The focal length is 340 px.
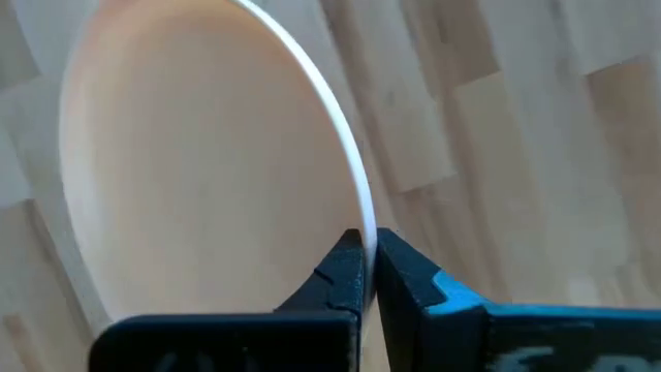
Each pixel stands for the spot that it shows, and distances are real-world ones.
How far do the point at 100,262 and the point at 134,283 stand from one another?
0.072ft

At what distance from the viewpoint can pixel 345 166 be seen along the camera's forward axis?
0.095 meters

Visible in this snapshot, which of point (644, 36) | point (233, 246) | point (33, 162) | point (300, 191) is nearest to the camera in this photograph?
point (300, 191)

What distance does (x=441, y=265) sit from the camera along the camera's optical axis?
0.699ft

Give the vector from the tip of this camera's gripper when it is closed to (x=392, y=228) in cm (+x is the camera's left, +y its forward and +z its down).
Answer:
(-2.5, 10.3, 0.8)

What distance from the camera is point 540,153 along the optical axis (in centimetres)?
20.2

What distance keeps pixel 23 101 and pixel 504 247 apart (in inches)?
12.79

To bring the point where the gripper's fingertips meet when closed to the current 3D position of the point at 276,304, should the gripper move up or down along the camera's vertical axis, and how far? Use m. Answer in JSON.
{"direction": "down", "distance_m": 0.029}

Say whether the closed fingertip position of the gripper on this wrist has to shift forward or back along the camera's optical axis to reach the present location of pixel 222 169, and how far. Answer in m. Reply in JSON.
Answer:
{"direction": "forward", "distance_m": 0.032}

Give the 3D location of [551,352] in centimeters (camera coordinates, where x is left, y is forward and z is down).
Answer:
(-2.3, 3.6, 1.8)

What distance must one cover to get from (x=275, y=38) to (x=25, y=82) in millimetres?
216

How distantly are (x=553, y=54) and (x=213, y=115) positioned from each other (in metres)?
0.194

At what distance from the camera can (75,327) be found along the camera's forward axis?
0.232m

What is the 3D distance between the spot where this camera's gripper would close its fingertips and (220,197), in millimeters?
72

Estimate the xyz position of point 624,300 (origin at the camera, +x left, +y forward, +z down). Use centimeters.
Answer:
(-18.0, 20.8, 7.1)

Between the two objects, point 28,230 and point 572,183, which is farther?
point 28,230

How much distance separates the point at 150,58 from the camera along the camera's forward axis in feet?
0.466

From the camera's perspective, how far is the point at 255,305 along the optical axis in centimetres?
14.0

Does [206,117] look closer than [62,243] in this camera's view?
Yes

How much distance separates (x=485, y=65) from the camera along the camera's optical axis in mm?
199

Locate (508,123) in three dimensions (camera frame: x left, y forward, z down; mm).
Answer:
(-104, 202, -38)

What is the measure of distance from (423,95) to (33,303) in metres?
0.299

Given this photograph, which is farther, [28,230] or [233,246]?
[28,230]

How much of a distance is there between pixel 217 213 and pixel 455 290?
11.1 cm

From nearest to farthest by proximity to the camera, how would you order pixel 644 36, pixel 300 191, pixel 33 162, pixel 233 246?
pixel 300 191 → pixel 233 246 → pixel 644 36 → pixel 33 162

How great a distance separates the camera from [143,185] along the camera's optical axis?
161 millimetres

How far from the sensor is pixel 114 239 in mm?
167
